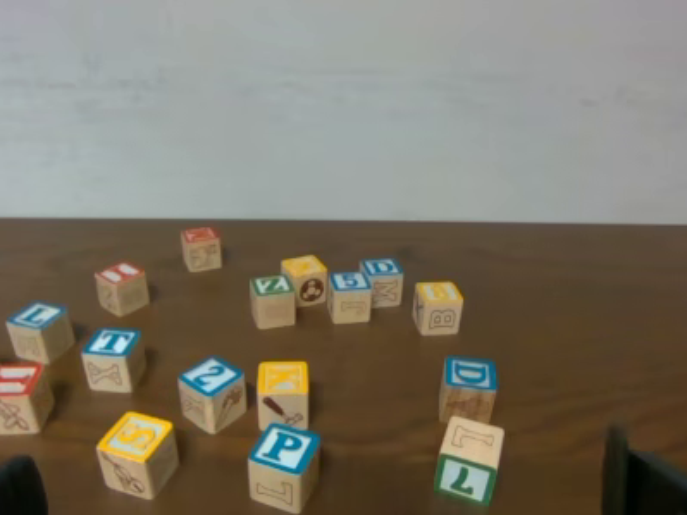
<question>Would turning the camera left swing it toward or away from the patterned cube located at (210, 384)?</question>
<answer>Toward</answer>
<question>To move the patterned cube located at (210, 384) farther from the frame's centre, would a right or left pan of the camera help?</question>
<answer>Right</answer>
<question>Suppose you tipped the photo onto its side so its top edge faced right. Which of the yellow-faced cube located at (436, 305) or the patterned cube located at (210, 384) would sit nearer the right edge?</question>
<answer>The yellow-faced cube</answer>
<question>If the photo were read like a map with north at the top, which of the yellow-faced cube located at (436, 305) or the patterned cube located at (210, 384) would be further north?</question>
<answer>The yellow-faced cube</answer>
